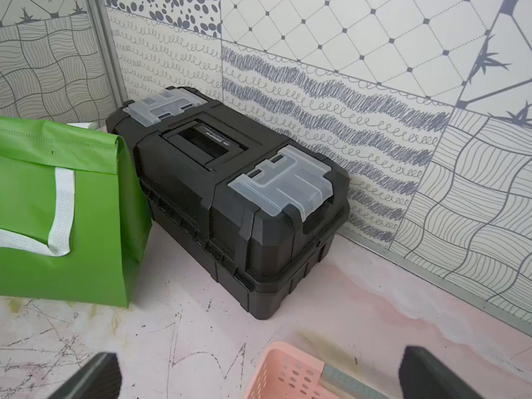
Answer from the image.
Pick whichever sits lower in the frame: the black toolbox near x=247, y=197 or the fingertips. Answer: the fingertips
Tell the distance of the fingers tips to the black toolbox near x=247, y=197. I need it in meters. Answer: 0.281 metres
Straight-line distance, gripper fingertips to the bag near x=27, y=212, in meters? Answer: 0.368 metres
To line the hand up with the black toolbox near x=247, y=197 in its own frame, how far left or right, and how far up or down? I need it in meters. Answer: left: 0.014 metres and down: 0.081 metres
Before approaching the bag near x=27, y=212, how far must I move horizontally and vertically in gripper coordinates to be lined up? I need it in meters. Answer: left: 0.268 metres and down: 0.085 metres
